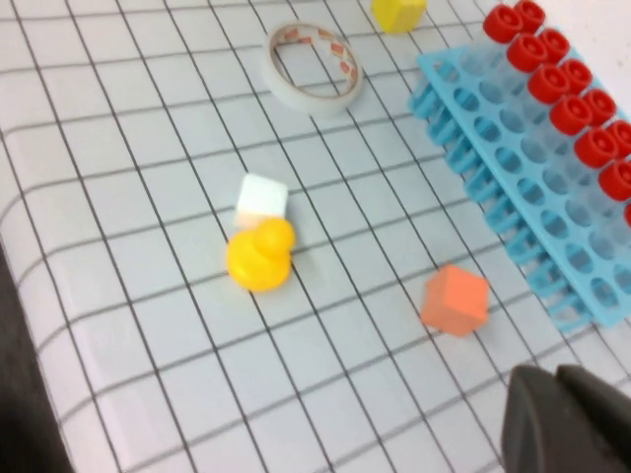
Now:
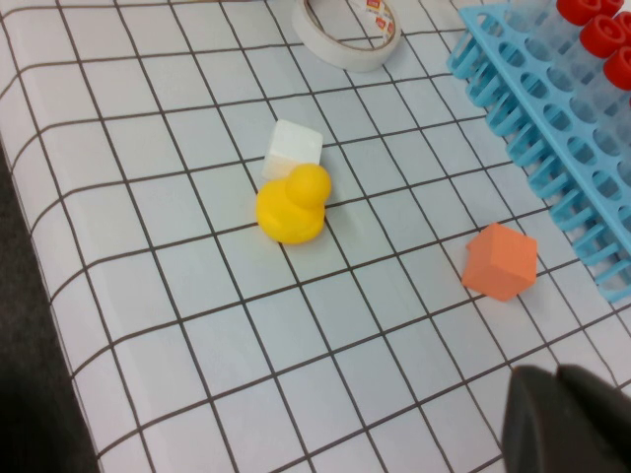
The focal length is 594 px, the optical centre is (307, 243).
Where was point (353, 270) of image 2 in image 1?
[318, 313]
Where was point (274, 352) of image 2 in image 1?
[244, 397]
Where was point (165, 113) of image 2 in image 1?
[140, 169]
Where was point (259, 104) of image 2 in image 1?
[229, 155]
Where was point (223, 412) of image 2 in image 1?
[198, 458]
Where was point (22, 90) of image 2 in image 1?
[5, 152]
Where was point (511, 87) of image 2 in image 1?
[465, 131]
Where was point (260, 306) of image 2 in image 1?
[231, 353]
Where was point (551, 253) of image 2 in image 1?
[505, 288]
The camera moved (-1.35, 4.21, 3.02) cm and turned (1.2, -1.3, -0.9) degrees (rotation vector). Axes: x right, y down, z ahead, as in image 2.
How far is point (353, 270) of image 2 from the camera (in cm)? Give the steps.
Match in image 1: (318, 313)
Lens distortion: small
Corrected for the turn = (318, 313) rotated by (-1.2, 1.3, 0.9) degrees = (330, 326)
Disparity in y = 326 − 270 = 56 px
Pixels from centre = 326 − 243 = 83 px
Depth = (focal length × move down − pixels from centre × move ahead) ÷ disparity = (594 × 4.21 − 83 × 3.02) ÷ 56 = (2500.74 − 250.66) ÷ 56 = 2250.08 ÷ 56 = 40.2 cm
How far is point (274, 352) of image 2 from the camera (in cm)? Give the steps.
Match in image 1: (244, 397)
Lens distortion: small
Corrected for the turn = (244, 397) rotated by (-1.2, 1.3, 0.9) degrees = (255, 409)
Disparity in y = 409 − 352 = 57 px
Pixels from centre = 409 − 243 = 166 px
Depth = (focal length × move down − pixels from centre × move ahead) ÷ disparity = (594 × 4.21 − 166 × 3.02) ÷ 57 = (2500.74 − 501.32) ÷ 57 = 1999.42 ÷ 57 = 35.1 cm
